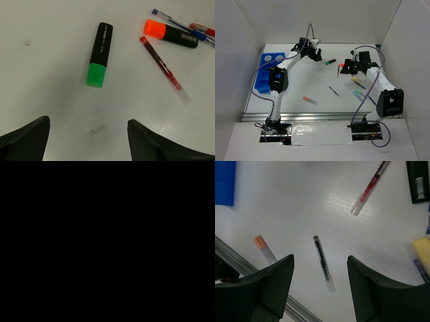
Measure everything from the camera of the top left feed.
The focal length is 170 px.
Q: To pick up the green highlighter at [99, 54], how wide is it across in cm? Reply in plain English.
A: The physical width of the green highlighter at [99, 54] comes out to 2.6 cm.
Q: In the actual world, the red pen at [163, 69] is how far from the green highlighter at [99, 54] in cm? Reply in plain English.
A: In the real scene, the red pen at [163, 69] and the green highlighter at [99, 54] are separated by 11.9 cm, point to point.
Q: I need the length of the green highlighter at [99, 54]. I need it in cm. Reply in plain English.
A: The overall length of the green highlighter at [99, 54] works out to 10.4 cm.
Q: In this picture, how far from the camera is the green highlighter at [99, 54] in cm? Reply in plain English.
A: By my estimate, the green highlighter at [99, 54] is 25.6 cm from the camera.
